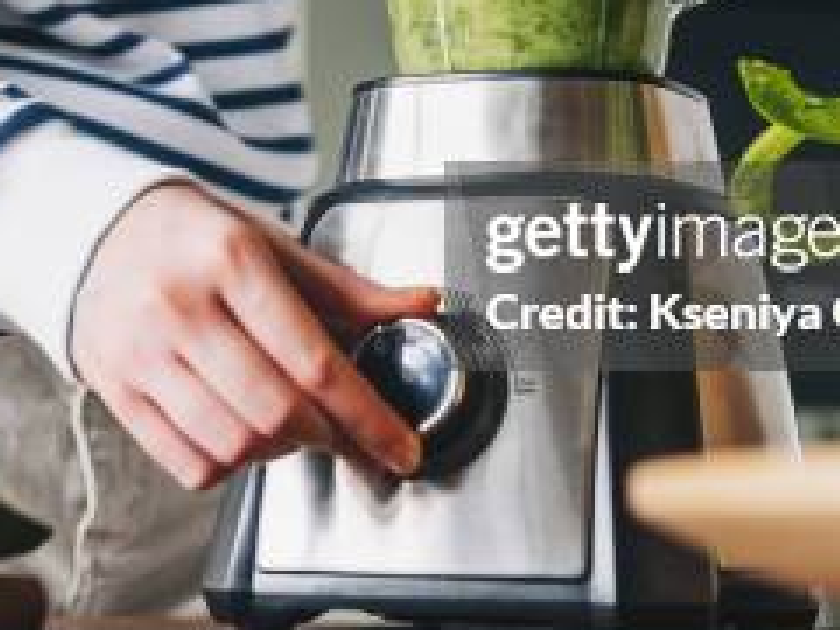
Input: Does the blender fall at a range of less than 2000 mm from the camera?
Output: Yes.
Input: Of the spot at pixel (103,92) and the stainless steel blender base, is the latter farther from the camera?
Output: No.
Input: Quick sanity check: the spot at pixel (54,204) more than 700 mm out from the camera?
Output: Yes.
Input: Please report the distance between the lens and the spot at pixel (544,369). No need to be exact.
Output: Close to 1039 mm.
